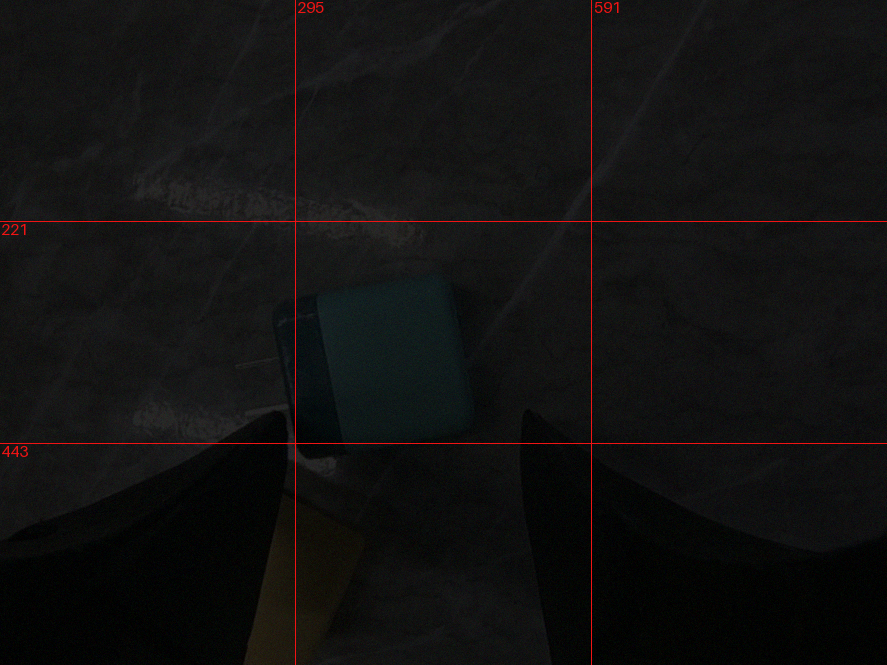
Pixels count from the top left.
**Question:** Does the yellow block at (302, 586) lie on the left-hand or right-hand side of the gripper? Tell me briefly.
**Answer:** Confirmed: left.

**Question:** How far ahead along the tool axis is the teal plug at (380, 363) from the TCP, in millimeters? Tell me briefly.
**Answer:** Still 8 mm.

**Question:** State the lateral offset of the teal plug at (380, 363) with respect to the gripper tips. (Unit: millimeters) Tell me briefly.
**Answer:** 4 mm left or so.

